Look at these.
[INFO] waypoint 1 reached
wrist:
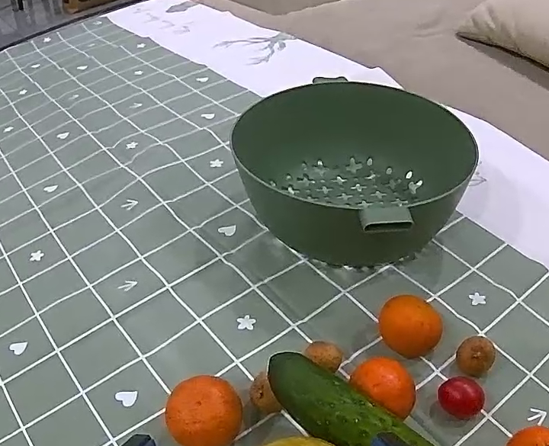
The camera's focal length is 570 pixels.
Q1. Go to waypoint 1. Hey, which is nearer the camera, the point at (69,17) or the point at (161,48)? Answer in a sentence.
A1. Of the point at (69,17) and the point at (161,48), the shallower in depth is the point at (161,48).

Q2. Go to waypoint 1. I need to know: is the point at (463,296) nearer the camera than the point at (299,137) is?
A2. yes

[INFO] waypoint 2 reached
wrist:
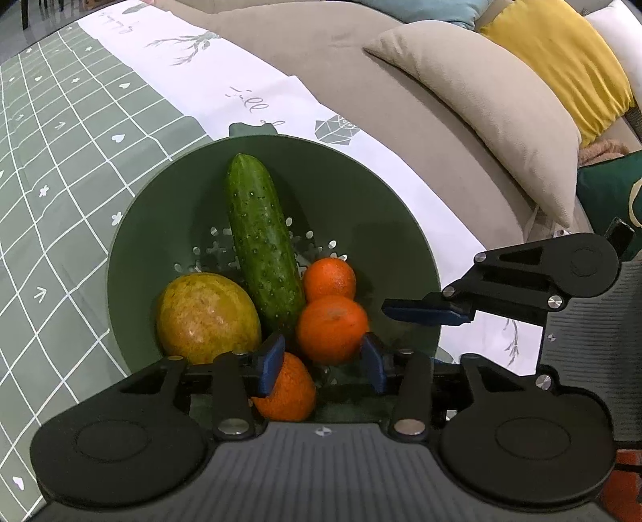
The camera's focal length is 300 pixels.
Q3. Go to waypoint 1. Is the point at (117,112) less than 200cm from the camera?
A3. yes

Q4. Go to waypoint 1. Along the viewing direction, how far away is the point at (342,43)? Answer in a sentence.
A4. The range from the camera to the point at (342,43) is 81cm.

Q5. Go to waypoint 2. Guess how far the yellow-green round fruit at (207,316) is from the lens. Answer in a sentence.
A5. The range from the camera to the yellow-green round fruit at (207,316) is 15cm.

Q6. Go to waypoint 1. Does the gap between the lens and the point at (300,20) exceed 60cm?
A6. yes

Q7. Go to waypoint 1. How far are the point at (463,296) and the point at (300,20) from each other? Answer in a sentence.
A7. The vector from the point at (463,296) to the point at (300,20) has a length of 63cm.

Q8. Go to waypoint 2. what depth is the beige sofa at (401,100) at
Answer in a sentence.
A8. Along the camera's viewing axis, the beige sofa at (401,100) is 38cm out.

